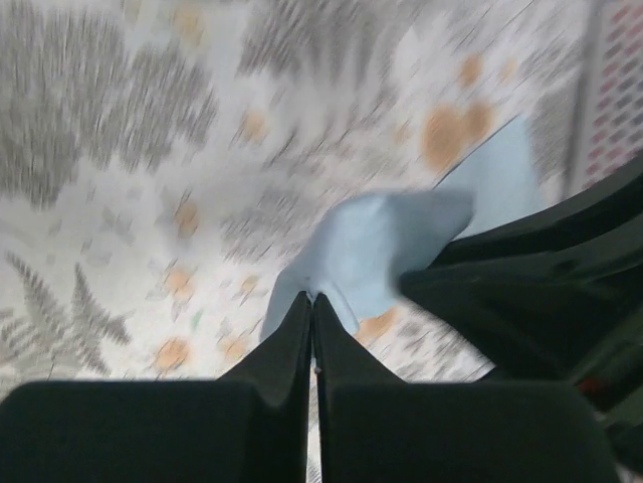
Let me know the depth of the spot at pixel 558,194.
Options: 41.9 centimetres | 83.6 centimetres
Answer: 41.9 centimetres
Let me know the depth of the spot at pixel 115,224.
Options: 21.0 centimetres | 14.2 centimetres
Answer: 21.0 centimetres
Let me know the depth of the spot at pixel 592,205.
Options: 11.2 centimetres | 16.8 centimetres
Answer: 16.8 centimetres
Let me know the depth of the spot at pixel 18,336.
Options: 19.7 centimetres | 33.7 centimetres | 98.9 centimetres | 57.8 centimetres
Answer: 19.7 centimetres
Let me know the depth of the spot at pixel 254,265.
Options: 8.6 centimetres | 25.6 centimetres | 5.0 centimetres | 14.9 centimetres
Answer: 25.6 centimetres
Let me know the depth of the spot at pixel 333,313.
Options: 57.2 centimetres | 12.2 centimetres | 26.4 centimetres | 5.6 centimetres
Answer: 12.2 centimetres
